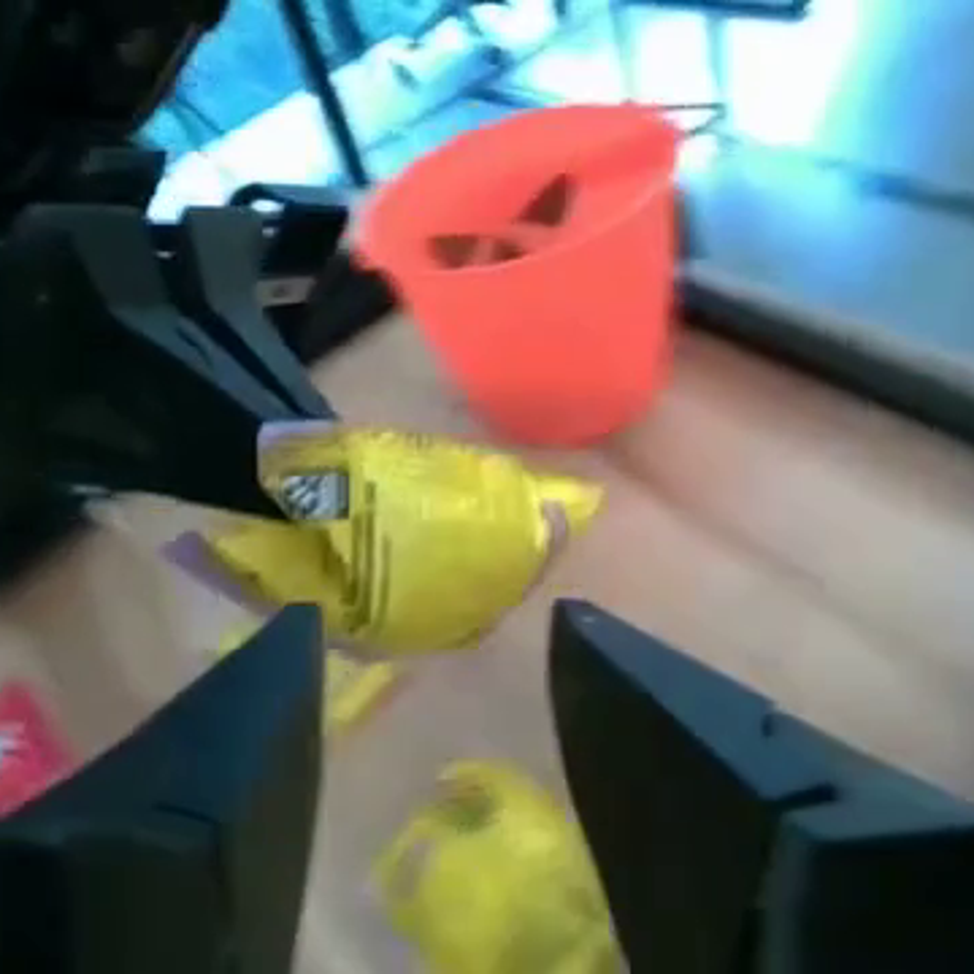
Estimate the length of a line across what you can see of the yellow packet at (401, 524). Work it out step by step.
Physical size: about 4.0 cm
Endpoints: (372, 644), (424, 437)
Size in pixels = sqrt((424 - 372)^2 + (644 - 437)^2) = 213 px
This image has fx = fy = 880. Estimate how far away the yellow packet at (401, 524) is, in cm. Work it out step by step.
Depth = focal length * physical size / size in pixels = 880 * 4.0 / 213 = 16.5 cm
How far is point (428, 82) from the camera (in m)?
3.22
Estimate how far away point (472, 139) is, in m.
0.45
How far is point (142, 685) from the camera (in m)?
0.42
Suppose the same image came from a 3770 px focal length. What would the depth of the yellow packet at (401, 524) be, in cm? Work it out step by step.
Depth = focal length * physical size / size in pixels = 3770 * 4.0 / 213 = 70.8 cm
